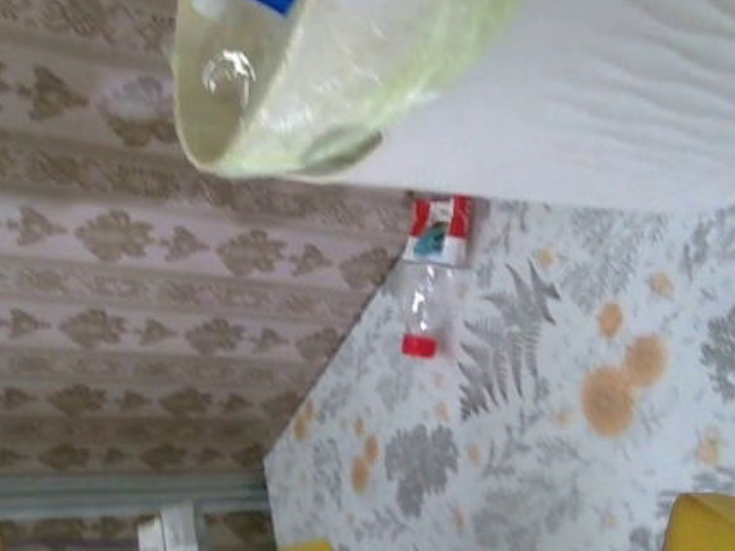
Input: Checking: how far is the spot at (734, 165) from my camera right now?
Output: approx. 34.9 centimeters
Input: The spot at (546, 18) — depth?
Output: approx. 23.6 centimeters
Input: Does the camera see the spot at (675, 181) from a shorter distance than the spot at (95, 302)?
Output: yes
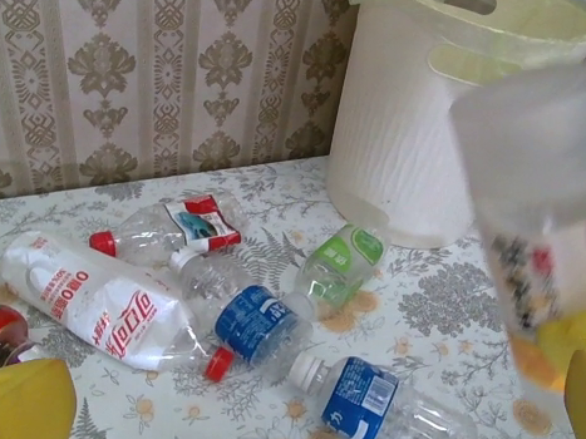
Input: Checking: how far is the spot at (176, 253) from my camera right now?
Output: approx. 50.1 centimeters
Input: The spot at (567, 428) — depth?
Output: approx. 48.6 centimeters
Input: Does the camera see the spot at (363, 122) from a shorter distance than the spot at (521, 132)?
Output: no
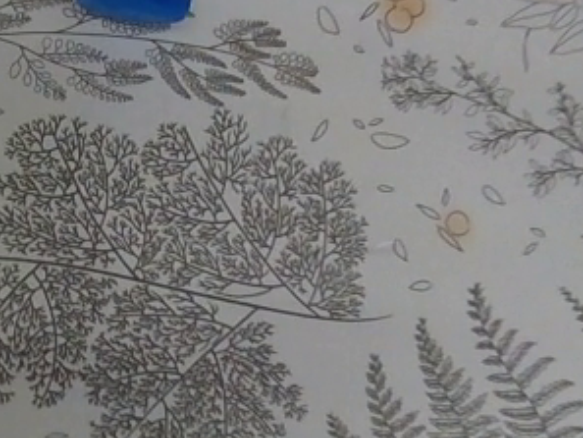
Input: Checking: how far is the spot at (340, 181) from my camera right now?
Output: approx. 22.8 centimeters
Input: The spot at (77, 340) — depth?
Output: approx. 20.3 centimeters
